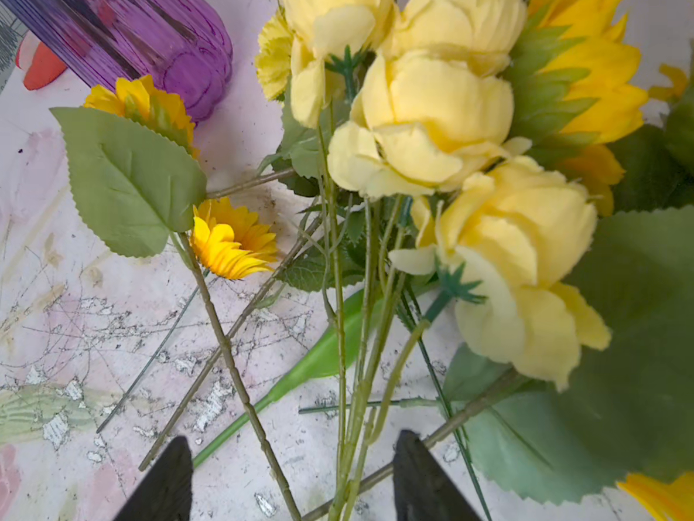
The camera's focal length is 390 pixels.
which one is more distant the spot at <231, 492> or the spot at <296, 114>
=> The spot at <231, 492>.
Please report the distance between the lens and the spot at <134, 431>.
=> 10.2 in.
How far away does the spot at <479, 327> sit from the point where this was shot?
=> 4.6 in.
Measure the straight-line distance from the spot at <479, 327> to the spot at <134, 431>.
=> 9.8 in.
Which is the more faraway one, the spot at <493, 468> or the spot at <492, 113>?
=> The spot at <493, 468>.
